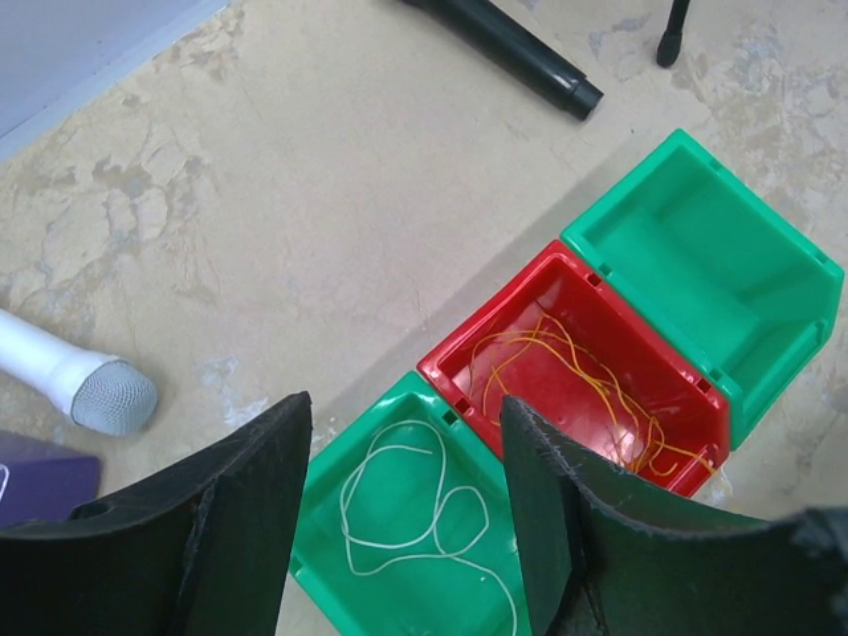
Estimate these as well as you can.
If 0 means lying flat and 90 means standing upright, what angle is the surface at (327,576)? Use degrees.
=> 88 deg.
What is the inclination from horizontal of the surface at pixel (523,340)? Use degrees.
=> 4 deg.
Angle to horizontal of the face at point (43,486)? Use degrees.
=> 80 deg.
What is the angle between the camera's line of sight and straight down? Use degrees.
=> 15 deg.
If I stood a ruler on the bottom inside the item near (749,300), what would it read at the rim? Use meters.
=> 0.078 meters.
